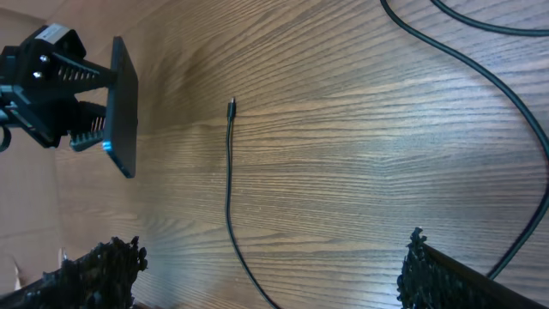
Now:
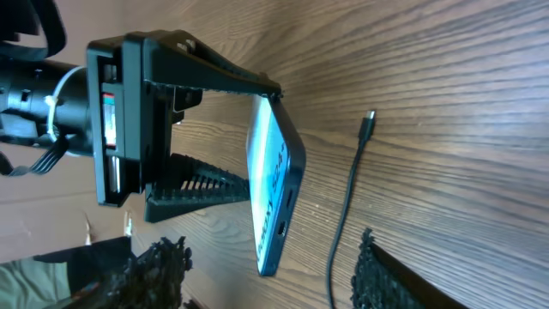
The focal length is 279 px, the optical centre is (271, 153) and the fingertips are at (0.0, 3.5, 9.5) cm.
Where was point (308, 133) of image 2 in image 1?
[200, 123]
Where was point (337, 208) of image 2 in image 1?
[224, 170]
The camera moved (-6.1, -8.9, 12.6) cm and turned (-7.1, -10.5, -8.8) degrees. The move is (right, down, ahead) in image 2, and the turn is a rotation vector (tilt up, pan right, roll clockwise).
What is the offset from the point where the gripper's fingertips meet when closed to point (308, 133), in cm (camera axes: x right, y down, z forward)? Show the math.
In image 1: (200, 123)
Lens distortion: small
Without the rotation = (200, 123) rotated by (7.1, 10.5, 8.8) degrees = (259, 82)
Shift in y = 82 - 133 = -51 px
Pixels from centre = 82 - 153 = -71 px
Depth = (focal length * move down - pixels from centre * move ahead) / shift = (279 * (-8.9) - (-71) * 12.6) / (-51) = (-2483.1 - (-894.6)) / (-51) = -1588.5 / (-51) = 31.1 cm
Right of the camera = (x - centre x) * depth / focal length = (308 - 271) * 31.1 / 279 = 4.1 cm
Down from the camera = (y - centre y) * depth / focal length = (133 - 153) * 31.1 / 279 = -2.2 cm
From the fingertips = (right, down, depth) - fingertips = (4.1, -2.2, 31.1) - (0.0, 3.5, 9.5) = (4.1, -5.7, 21.6) cm
Between the fingers? no
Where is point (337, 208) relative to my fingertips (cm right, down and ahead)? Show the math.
In image 1: (224, 170)
Lens distortion: small
Without the rotation = (224, 170) rotated by (7.1, 10.5, 8.8) degrees = (276, 132)
Shift in y = 132 - 208 = -76 px
Pixels from centre = 132 - 153 = -21 px
Depth = (focal length * move down - pixels from centre * move ahead) / shift = (279 * (-8.9) - (-21) * 12.6) / (-76) = (-2483.1 - (-264.6)) / (-76) = -2218.5 / (-76) = 29.2 cm
Right of the camera = (x - centre x) * depth / focal length = (337 - 271) * 29.2 / 279 = 6.9 cm
Down from the camera = (y - centre y) * depth / focal length = (208 - 153) * 29.2 / 279 = 5.8 cm
From the fingertips = (right, down, depth) - fingertips = (6.9, 5.8, 29.2) - (0.0, 3.5, 9.5) = (6.9, 2.3, 19.7) cm
Between the fingers? no
